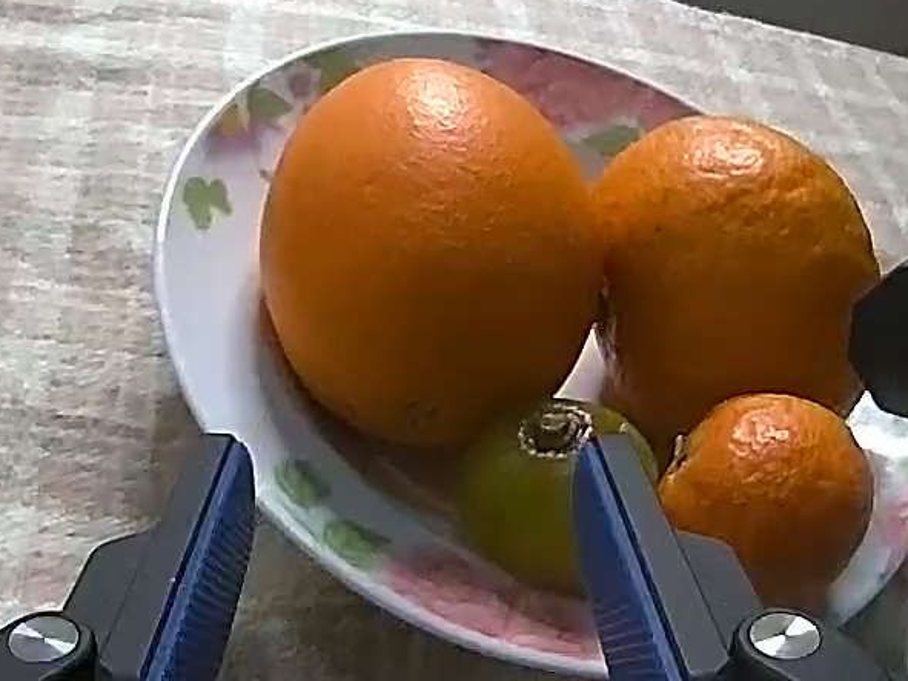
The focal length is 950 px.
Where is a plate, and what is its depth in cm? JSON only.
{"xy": [367, 508], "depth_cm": 15.5}
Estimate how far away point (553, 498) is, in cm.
14.7
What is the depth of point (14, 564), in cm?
14.9
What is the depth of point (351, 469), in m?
0.16
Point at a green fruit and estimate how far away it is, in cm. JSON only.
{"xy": [521, 472], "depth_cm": 15.0}
